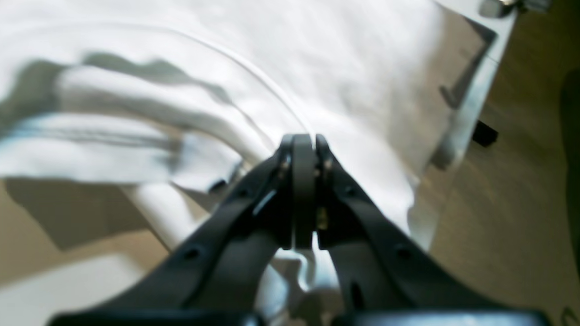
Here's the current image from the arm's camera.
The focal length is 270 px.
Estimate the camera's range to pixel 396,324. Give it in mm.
37 mm
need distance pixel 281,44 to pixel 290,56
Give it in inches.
0.5 in
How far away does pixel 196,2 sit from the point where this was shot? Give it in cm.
21.1 cm
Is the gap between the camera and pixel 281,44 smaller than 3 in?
No
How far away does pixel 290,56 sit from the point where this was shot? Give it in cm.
20.0 cm
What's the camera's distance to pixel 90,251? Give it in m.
0.156 m
